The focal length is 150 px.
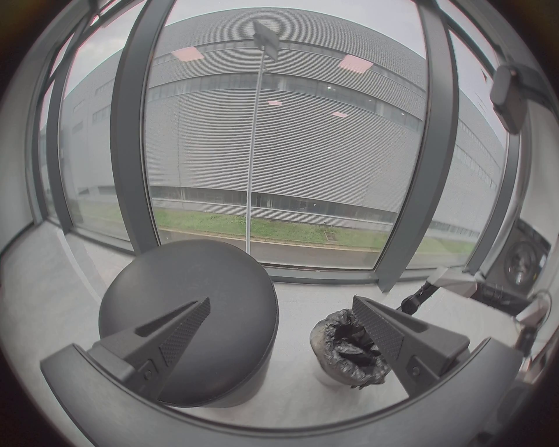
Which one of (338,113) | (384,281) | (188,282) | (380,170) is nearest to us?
(188,282)

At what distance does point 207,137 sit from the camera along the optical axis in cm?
52.7

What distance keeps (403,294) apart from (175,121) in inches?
60.14

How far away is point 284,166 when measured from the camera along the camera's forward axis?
597mm

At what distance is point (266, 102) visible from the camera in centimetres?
48.3

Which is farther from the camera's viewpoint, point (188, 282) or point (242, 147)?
point (242, 147)

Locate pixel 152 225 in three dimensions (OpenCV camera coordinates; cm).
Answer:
(-65.1, 0.9, 63.3)

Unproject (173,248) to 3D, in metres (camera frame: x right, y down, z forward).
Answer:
(-0.208, 0.047, 0.257)

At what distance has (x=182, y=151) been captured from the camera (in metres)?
0.543

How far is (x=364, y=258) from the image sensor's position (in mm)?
811

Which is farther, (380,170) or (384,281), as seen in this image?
(384,281)

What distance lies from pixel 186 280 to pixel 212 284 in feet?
0.143

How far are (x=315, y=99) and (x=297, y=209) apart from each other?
47.3 centimetres

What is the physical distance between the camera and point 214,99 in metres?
0.460

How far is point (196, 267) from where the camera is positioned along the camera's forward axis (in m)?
0.228

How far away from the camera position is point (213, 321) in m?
0.160

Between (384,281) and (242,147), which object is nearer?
(242,147)

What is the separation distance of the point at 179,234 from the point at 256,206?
1.514ft

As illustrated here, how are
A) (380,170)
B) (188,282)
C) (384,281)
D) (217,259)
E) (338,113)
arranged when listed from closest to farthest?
(188,282) < (217,259) < (338,113) < (380,170) < (384,281)

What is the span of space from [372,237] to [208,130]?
37.10 inches

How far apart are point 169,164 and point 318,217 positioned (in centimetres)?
73.8

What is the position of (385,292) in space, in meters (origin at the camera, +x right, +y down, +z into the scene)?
(0.626, 0.407, 0.735)

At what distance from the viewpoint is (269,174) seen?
61.1 cm
